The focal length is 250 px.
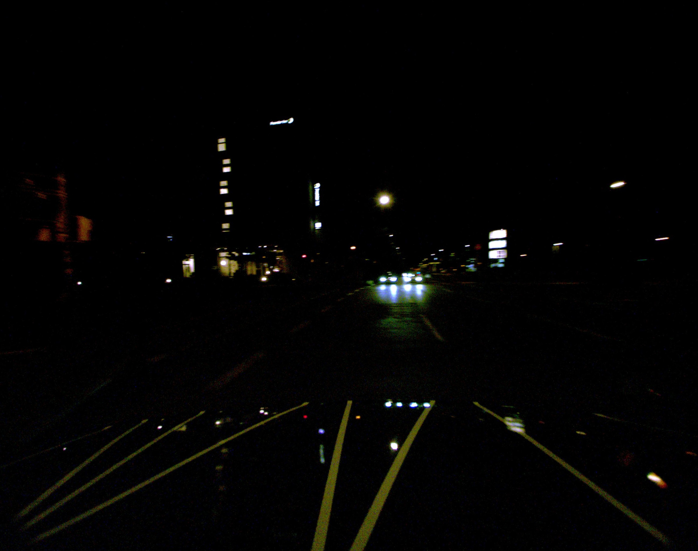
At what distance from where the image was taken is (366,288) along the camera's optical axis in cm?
2305

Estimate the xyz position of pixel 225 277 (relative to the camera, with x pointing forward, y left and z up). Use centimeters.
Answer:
(2850, 1450, 12)

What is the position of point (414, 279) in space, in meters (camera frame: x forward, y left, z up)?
(31.76, -8.31, -0.12)

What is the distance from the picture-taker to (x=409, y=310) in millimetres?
9922

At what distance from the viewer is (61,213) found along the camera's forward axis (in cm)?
525

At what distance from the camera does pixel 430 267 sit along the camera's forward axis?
186 ft

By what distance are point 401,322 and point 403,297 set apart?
22.9 feet

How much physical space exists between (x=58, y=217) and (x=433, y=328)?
9.08m

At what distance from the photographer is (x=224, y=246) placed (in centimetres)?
3009

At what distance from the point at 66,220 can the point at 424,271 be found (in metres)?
74.5

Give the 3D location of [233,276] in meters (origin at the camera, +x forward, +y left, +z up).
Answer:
(33.39, 15.94, 0.29)

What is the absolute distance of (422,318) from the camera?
8.16m

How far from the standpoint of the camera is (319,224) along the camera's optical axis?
3260cm

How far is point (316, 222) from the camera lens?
33.4 m

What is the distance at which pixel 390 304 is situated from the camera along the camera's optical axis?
457 inches
